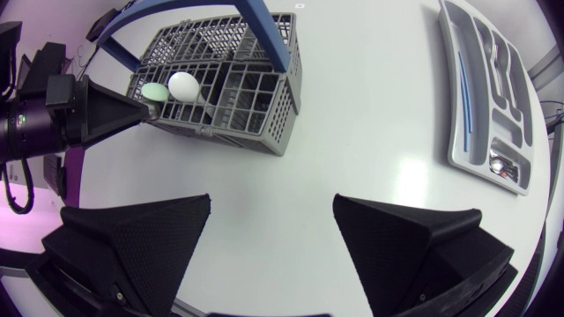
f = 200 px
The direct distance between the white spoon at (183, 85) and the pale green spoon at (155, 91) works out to 4.6 centimeters.
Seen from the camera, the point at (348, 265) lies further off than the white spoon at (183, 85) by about 5.9 centimeters.
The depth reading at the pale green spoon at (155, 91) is 18.5 centimeters.
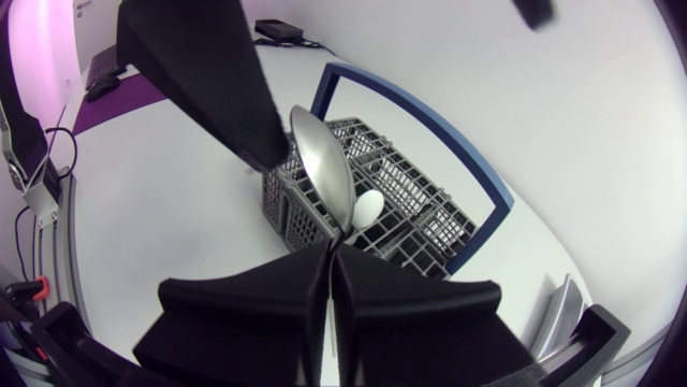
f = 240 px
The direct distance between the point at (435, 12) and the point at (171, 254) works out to 80.3 centimeters.
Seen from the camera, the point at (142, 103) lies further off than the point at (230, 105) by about 37.7 centimeters.
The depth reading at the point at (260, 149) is 6.0 centimeters.
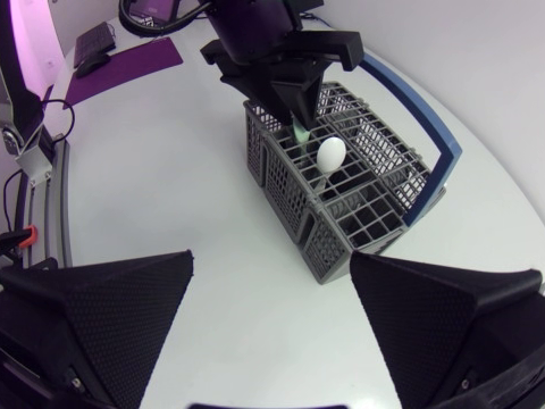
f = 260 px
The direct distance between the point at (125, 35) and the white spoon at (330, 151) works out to 99.6 centimeters.
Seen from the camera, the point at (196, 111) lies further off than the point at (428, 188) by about 28.3 centimeters.
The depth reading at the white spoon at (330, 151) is 22.7 centimeters.
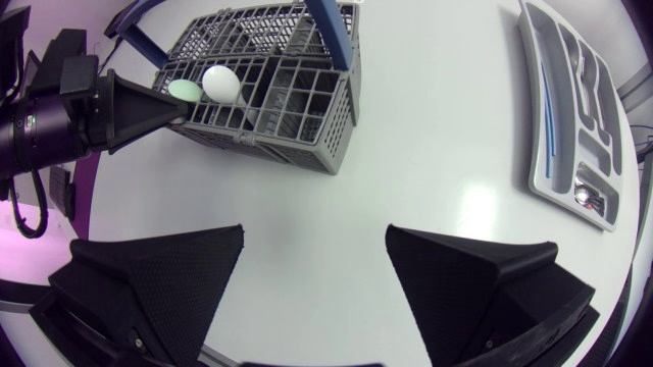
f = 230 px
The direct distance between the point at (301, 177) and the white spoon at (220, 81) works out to 15.2 centimeters.
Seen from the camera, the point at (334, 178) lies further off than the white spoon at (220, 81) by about 11.0 centimeters.
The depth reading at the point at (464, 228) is 22.3 centimeters.
